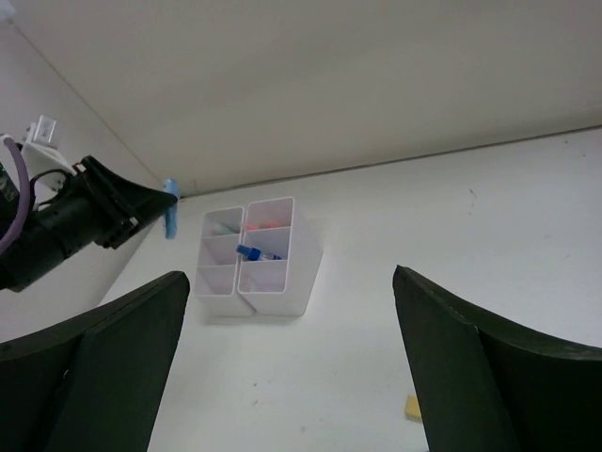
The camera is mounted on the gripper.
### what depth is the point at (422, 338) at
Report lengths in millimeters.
114mm

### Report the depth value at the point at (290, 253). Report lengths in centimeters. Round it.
58cm

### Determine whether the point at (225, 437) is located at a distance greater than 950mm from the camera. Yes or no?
no

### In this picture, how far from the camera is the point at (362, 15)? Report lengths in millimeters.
605mm

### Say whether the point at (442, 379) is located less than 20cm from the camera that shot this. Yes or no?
yes

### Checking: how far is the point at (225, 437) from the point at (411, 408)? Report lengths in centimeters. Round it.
27cm

